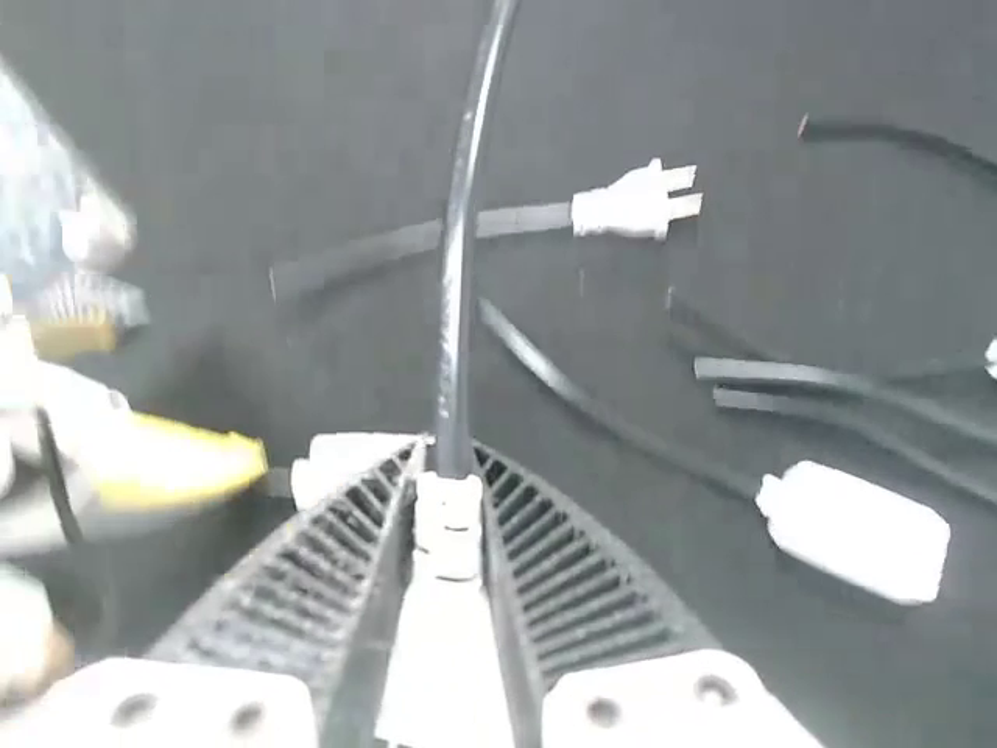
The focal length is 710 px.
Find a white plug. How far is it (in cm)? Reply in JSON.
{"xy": [639, 206], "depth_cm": 30.2}
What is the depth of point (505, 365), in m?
0.285
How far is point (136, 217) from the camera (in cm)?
31.7
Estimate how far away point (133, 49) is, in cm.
34.6
